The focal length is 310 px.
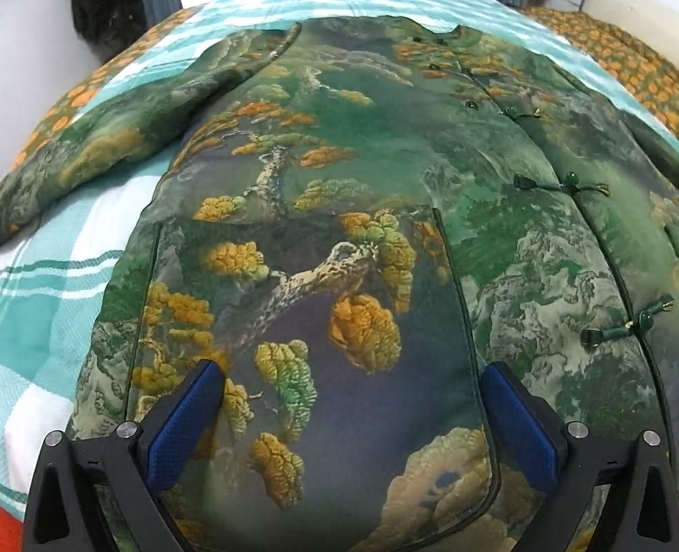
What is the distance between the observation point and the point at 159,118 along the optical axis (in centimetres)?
19.4

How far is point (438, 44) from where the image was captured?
11.39 inches

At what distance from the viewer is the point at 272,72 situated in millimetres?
216

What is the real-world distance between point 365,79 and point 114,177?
0.23 metres

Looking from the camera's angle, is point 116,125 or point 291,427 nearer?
point 291,427

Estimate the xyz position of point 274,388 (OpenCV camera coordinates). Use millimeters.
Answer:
(-23, 39, 101)

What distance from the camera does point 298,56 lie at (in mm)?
235

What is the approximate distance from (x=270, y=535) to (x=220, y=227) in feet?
0.43

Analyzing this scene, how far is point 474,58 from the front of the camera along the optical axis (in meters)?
0.28

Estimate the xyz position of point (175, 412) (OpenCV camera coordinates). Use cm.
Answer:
(-4.9, 4.0, 7.5)

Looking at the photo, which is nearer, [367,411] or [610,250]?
[367,411]

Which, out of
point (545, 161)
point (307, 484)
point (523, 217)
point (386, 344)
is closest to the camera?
point (307, 484)

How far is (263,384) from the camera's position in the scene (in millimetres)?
102

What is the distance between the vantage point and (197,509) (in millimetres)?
77

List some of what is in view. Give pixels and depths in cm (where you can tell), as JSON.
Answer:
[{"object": "teal-and-white checked bedsheet", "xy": [31, 306]}, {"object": "knotted green button closures", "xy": [567, 187], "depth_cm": 14.7}]

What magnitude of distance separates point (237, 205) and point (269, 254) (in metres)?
0.04

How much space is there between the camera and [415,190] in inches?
5.78

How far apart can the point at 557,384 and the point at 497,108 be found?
22.4cm
